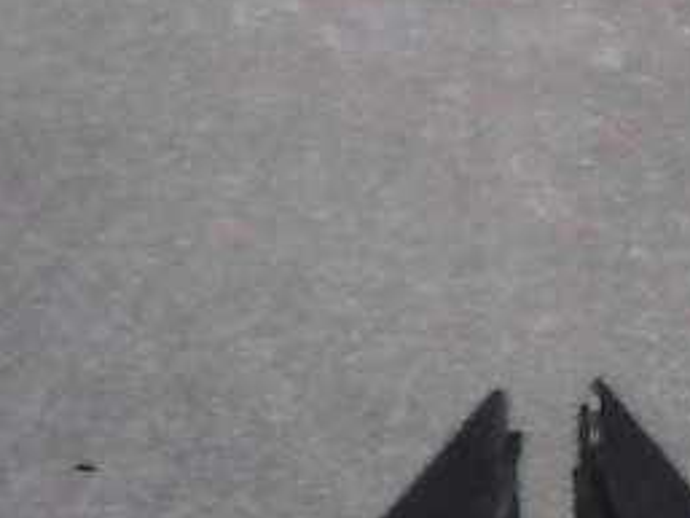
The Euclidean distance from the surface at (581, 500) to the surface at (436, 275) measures 8.2 inches.
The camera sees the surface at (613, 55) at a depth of 16.2 inches.
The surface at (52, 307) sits 11.8 inches from the camera.
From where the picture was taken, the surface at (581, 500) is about 4.2 inches away.
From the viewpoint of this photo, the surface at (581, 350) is 11.7 inches away.
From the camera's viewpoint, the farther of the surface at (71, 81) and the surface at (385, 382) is the surface at (71, 81).
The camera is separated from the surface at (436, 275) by 12.4 inches.
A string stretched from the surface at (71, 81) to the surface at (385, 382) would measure 5.9 inches.
